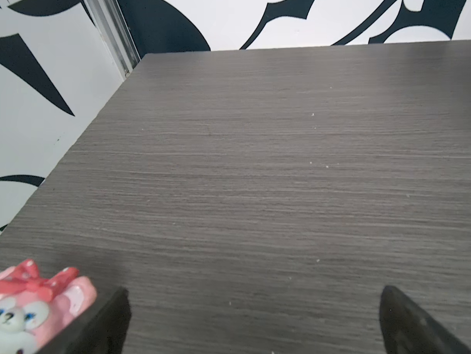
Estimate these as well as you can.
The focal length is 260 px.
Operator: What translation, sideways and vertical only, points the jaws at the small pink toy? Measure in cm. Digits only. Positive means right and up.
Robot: [-11.4, -4.1]
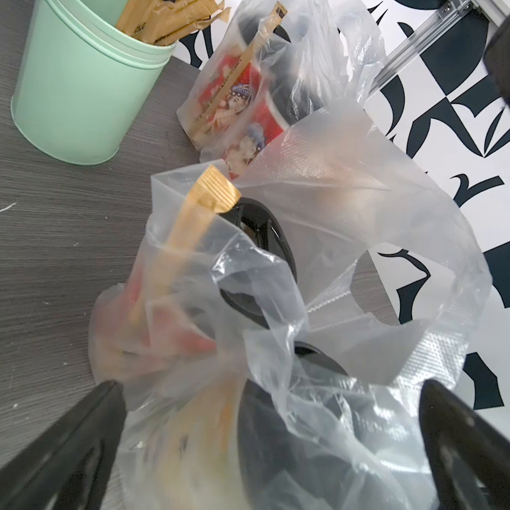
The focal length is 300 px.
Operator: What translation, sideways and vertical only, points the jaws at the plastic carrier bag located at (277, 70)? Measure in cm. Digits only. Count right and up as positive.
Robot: [1.5, 8.1]
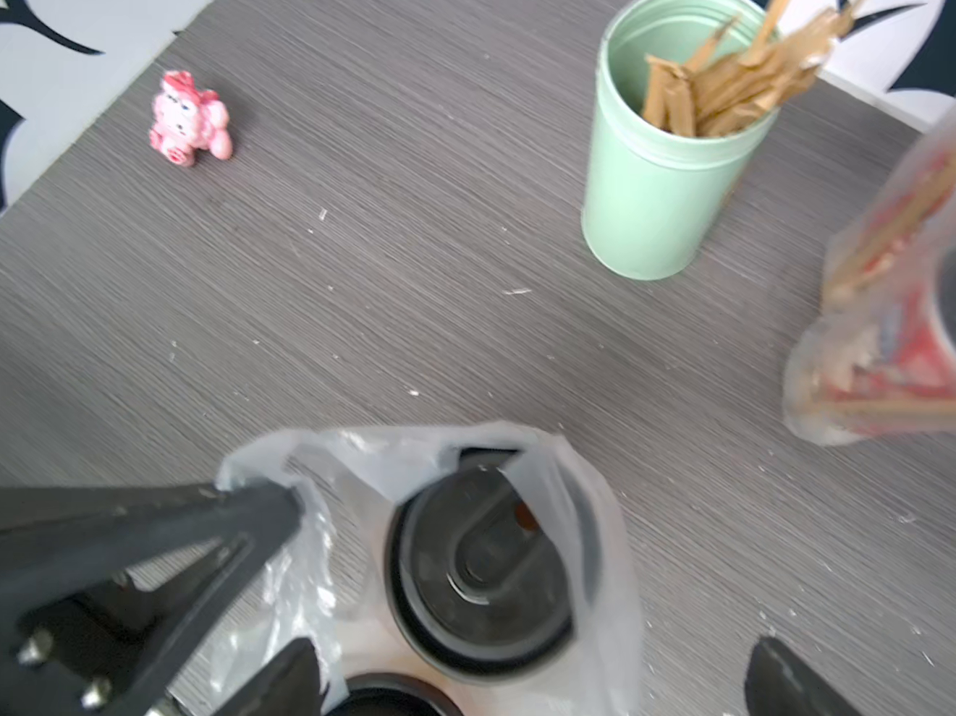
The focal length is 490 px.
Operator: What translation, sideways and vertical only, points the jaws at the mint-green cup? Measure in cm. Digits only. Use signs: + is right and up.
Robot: [6.9, 6.0]
